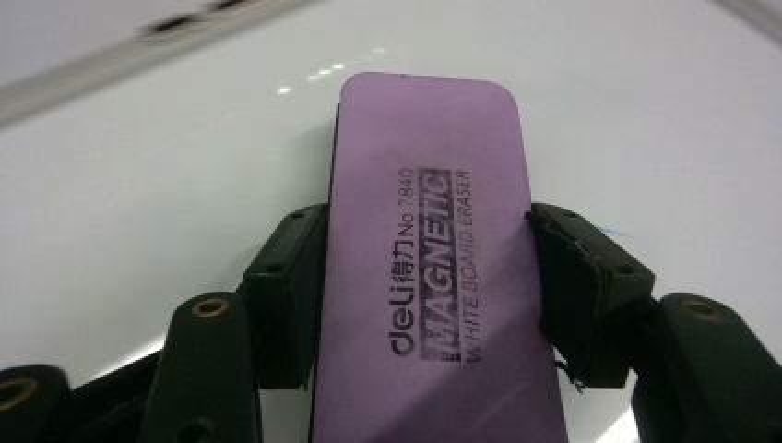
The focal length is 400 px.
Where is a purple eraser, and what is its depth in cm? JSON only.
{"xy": [438, 373], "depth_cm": 7.6}
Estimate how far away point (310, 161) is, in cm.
13.6
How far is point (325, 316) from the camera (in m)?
0.078
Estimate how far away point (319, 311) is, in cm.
8.1
